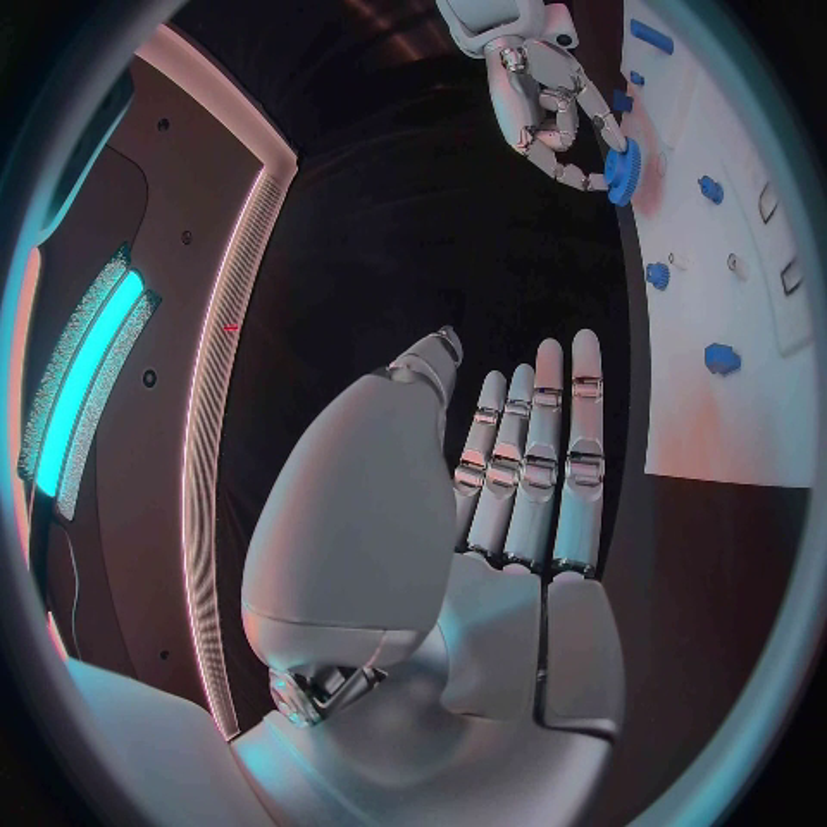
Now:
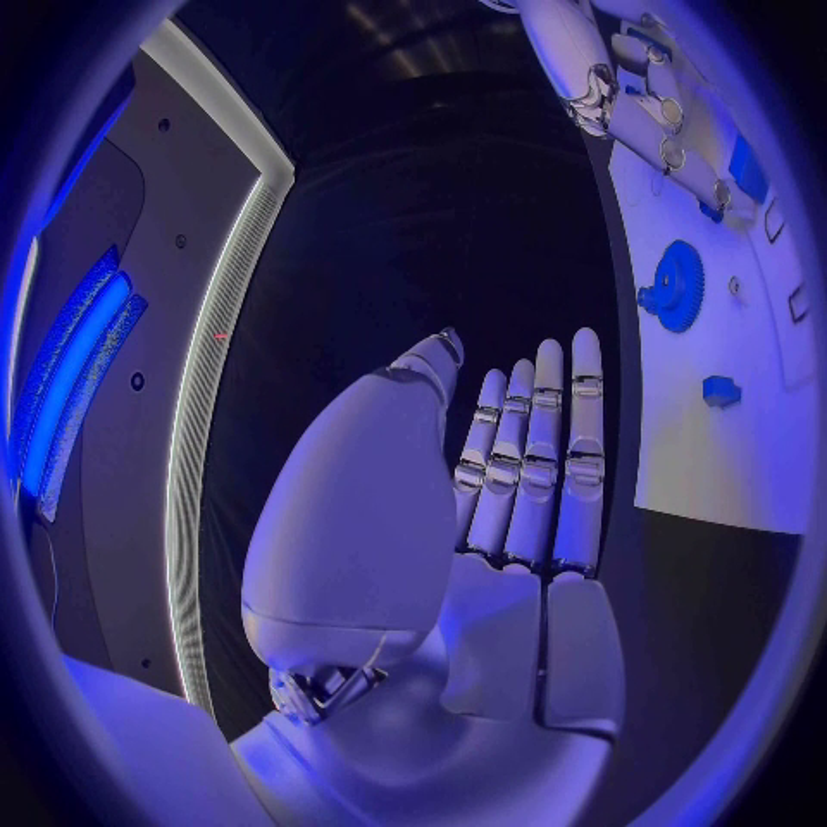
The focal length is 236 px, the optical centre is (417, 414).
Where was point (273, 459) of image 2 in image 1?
[287, 445]
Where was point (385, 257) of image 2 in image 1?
[393, 241]
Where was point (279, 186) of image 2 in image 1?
[283, 176]
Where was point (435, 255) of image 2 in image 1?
[444, 238]
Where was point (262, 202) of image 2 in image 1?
[266, 193]
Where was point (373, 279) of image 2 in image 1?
[382, 264]
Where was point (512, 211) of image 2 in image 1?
[520, 191]
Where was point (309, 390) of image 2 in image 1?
[322, 376]
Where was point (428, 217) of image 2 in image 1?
[435, 200]
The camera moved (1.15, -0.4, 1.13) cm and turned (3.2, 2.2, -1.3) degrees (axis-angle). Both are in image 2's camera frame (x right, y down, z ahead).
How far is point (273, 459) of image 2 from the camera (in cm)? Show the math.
In image 1: (287, 445)
Lens distortion: too large to triangulate
Estimated depth ≈ 74.7 cm
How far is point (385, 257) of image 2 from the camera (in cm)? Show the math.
In image 1: (393, 241)
Lens distortion: too large to triangulate
Estimated depth ≈ 72.1 cm
